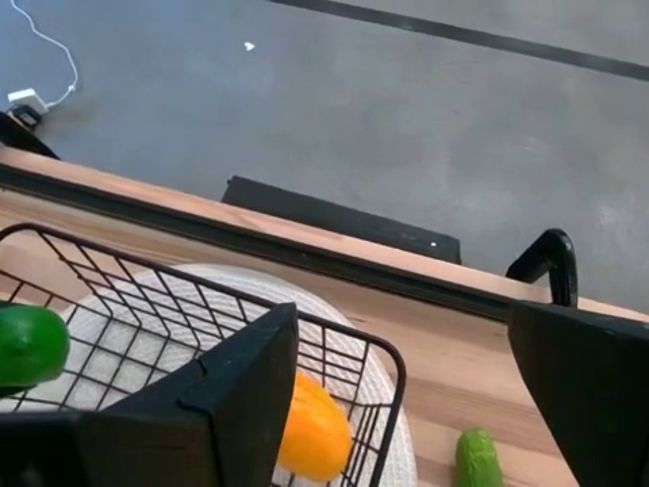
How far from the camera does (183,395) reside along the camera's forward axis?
0.06 metres

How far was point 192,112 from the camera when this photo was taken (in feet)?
5.11

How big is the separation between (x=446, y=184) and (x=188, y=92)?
37.81 inches

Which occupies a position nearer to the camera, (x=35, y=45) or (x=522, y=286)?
(x=522, y=286)

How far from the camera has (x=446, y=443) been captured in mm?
347

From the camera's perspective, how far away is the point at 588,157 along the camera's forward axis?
55.02 inches

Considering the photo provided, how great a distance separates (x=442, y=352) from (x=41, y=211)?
0.41 metres

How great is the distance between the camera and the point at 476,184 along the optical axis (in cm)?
137.8

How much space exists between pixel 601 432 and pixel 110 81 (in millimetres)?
1863

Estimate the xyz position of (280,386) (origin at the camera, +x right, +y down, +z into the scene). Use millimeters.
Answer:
(-9, 29, 90)

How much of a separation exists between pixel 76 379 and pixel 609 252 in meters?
1.38

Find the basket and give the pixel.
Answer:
[181, 325]

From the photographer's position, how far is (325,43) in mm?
1664

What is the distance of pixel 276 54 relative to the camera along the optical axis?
165.2 cm

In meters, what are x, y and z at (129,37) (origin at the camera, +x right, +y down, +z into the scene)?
(-0.733, -0.780, 1.723)

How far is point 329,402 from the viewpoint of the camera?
0.32 metres

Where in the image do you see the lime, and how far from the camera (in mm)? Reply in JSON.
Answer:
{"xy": [14, 344], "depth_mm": 247}

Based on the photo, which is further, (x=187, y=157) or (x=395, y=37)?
(x=395, y=37)

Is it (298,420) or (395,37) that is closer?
(298,420)
